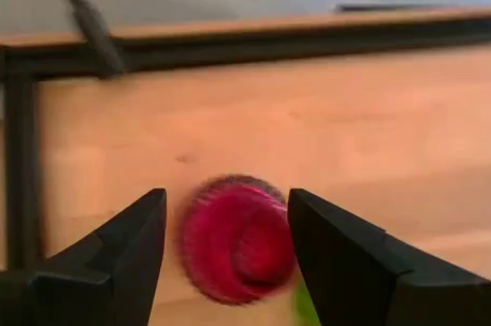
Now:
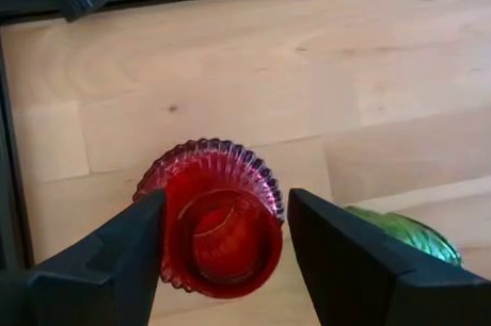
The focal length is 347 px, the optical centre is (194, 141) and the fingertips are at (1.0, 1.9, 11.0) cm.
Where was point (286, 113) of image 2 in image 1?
[281, 167]
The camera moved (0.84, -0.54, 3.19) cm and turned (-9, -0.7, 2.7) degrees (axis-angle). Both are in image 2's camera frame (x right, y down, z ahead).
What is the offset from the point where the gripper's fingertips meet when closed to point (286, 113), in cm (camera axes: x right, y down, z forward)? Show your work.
Match in image 1: (281, 167)
Lens distortion: small
With the camera's turn undone = (281, 167) rotated by (9, 0.7, -2.7) degrees = (286, 108)
Parallax in y = 108 - 113 = -5 px, too small to triangulate
Depth ≈ 22.5 cm
Right of the camera = (x - centre x) · depth / focal length = (286 - 194) · 22.5 / 347 = 6.0 cm
Down from the camera = (y - centre y) · depth / focal length = (113 - 141) · 22.5 / 347 = -1.8 cm
From the fingertips = (right, down, depth) - fingertips = (6.0, -1.8, 22.5) - (1.0, 1.9, 11.0) = (5.0, -3.7, 11.5) cm
Between the fingers? no
